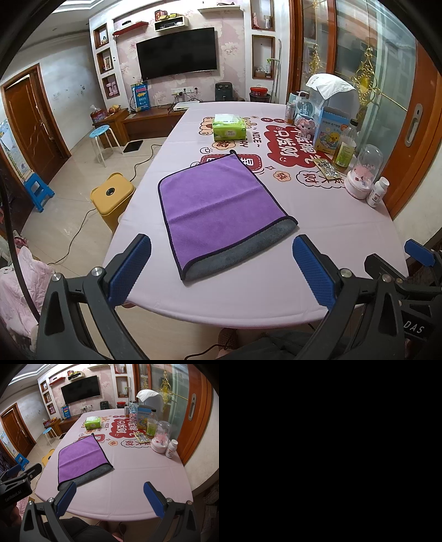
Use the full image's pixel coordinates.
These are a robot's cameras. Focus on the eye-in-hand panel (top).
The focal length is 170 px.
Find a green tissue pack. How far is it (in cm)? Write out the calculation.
Position in the image: (229, 130)
Opposite edges: (212, 127), (246, 126)
Size in pixels = sqrt((246 - 212)**2 + (127 - 126)**2) = 34 px
Real size ~ 13.6 cm
Depth = focal length * real size / size in pixels = 170 * 13.6 / 34 = 68.0 cm
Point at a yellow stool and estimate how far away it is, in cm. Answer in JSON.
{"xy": [110, 193], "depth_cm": 92.6}
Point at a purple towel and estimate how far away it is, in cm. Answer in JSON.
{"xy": [215, 199], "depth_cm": 46.2}
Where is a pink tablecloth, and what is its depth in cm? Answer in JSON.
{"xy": [317, 221], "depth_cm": 39.4}
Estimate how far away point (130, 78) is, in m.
1.924
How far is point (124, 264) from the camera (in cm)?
7.5
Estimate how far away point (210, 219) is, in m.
0.418
